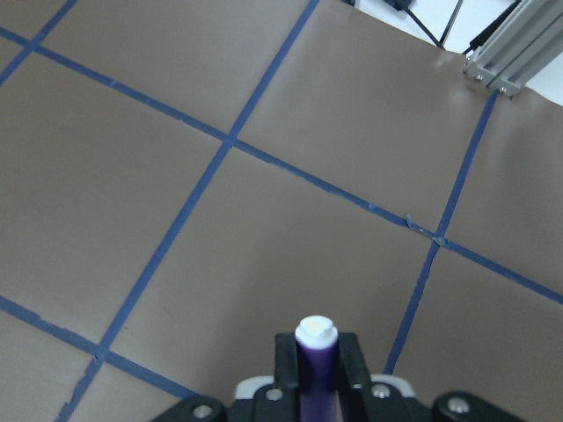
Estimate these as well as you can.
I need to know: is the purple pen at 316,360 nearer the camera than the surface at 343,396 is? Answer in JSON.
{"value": false}

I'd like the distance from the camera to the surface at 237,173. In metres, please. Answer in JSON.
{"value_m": 0.424}

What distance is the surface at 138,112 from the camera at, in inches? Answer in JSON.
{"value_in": 16.9}

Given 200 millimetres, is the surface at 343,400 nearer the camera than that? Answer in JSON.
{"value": true}

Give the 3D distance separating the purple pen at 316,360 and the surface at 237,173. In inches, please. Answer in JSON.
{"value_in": 12.2}

